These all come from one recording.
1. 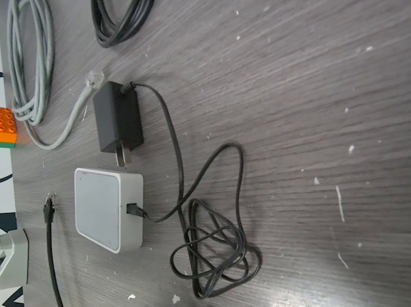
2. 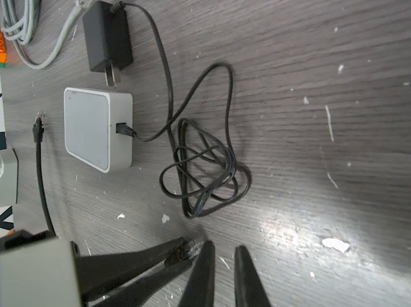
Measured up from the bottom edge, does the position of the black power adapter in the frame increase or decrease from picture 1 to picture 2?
increase
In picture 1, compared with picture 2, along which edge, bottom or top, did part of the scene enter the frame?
top
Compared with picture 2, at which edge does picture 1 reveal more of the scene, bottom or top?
top
